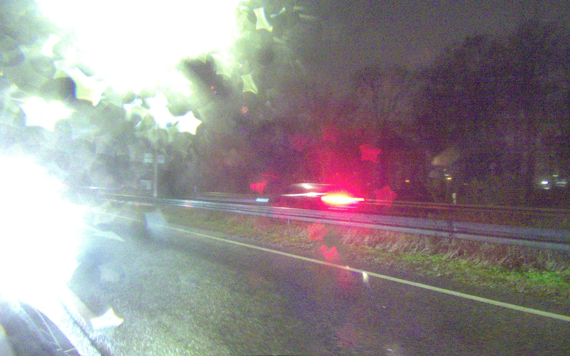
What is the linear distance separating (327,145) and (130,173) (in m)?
36.1

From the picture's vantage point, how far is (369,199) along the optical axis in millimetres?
9743

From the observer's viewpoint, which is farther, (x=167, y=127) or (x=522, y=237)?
(x=167, y=127)

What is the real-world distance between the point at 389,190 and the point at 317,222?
14.4 metres

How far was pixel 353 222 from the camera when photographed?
652cm

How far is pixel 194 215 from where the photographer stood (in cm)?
1100

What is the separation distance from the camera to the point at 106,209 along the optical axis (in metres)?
15.6

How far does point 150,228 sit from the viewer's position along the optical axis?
936 centimetres

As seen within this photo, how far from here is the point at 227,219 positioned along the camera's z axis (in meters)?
9.50

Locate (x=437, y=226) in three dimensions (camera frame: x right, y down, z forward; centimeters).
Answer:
(284, 88, 537)

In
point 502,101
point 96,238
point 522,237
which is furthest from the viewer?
point 502,101

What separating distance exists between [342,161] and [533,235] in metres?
19.6

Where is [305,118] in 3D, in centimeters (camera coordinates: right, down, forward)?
(204, -468, 2421)

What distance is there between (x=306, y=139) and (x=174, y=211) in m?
15.9

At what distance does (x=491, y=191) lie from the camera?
52.1 feet

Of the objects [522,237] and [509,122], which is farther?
[509,122]

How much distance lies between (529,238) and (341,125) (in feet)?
76.8

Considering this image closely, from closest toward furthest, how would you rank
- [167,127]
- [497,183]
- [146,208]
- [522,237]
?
1. [522,237]
2. [146,208]
3. [497,183]
4. [167,127]

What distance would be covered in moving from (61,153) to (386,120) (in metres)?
41.7

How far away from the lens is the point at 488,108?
27285mm

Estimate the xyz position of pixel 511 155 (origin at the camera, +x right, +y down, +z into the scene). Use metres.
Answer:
(21.22, -1.93, 27.16)

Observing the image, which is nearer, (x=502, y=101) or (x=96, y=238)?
(x=96, y=238)

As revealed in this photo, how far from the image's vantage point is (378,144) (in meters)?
40.7
